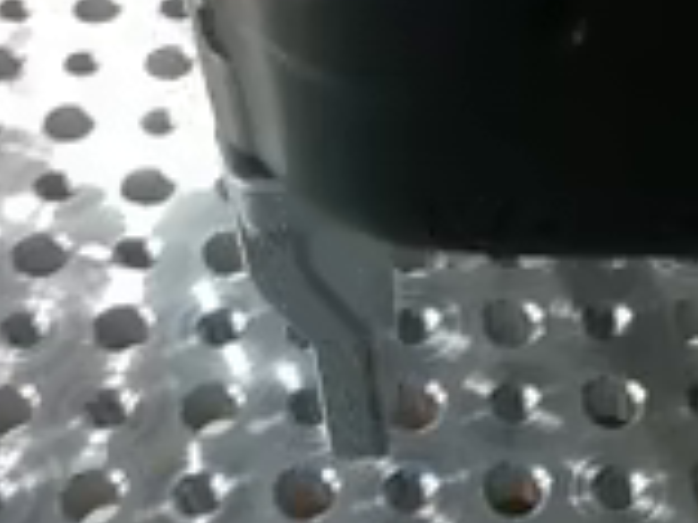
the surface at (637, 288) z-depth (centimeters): 20.1
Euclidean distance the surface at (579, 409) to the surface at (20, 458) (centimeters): 7.7
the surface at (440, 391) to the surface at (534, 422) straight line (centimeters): 1.4
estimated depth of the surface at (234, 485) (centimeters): 18.7
